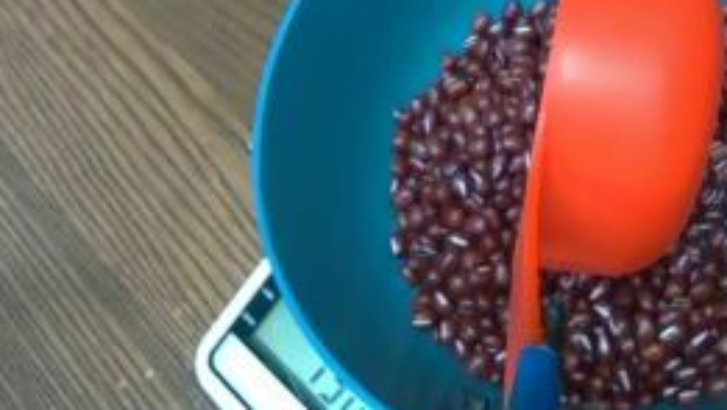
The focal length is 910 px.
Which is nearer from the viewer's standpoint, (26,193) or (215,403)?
(215,403)

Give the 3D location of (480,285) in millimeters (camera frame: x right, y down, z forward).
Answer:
(32, 21, 242)

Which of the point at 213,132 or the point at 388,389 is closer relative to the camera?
the point at 388,389

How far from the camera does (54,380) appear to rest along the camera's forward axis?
1.188 feet

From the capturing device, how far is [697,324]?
0.227 meters

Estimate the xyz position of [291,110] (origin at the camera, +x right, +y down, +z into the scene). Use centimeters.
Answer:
(-1.8, -2.5, 24.2)

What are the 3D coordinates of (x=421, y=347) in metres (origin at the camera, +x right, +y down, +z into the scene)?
(0.016, 0.037, 0.242)

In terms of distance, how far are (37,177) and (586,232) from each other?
29.7 centimetres

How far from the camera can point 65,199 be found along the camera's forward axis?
383 millimetres

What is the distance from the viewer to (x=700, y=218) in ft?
0.782

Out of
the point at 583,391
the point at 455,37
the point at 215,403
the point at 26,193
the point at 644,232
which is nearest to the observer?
the point at 644,232

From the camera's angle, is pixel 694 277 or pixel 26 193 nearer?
pixel 694 277

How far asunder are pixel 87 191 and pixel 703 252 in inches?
9.58

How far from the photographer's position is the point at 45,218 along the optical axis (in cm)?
38.4

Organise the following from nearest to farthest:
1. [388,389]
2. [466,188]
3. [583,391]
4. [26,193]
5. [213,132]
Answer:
1. [388,389]
2. [583,391]
3. [466,188]
4. [213,132]
5. [26,193]

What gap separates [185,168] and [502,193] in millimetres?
155

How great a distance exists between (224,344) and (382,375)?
115 mm

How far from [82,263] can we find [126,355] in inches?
1.66

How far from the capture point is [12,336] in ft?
1.228

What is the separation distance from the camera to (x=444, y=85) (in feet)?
0.905

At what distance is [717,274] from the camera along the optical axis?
23.2cm

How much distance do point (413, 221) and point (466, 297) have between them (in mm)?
30

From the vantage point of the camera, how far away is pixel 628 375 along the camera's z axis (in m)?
0.230
